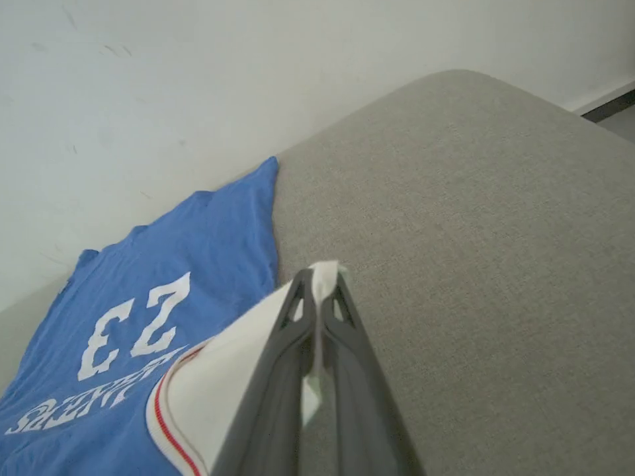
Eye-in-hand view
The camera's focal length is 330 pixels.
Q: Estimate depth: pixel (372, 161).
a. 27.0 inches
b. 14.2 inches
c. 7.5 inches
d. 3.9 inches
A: b
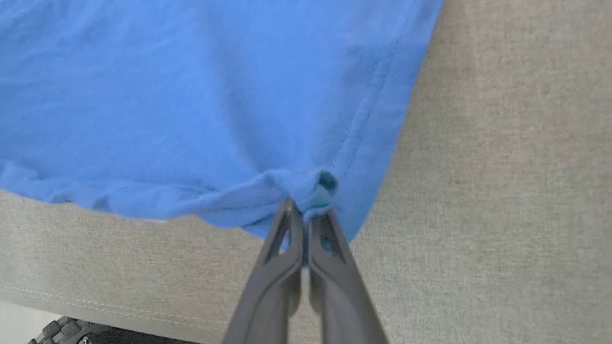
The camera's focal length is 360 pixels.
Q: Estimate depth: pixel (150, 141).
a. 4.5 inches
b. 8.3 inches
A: b
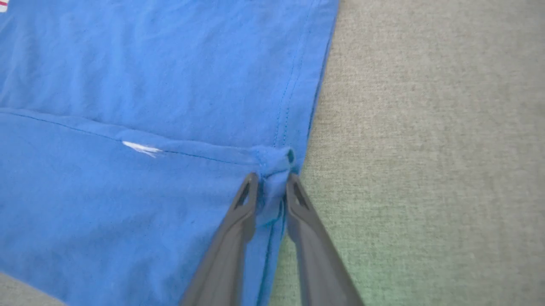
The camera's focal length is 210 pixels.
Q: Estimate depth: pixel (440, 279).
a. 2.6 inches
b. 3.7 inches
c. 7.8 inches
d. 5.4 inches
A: b
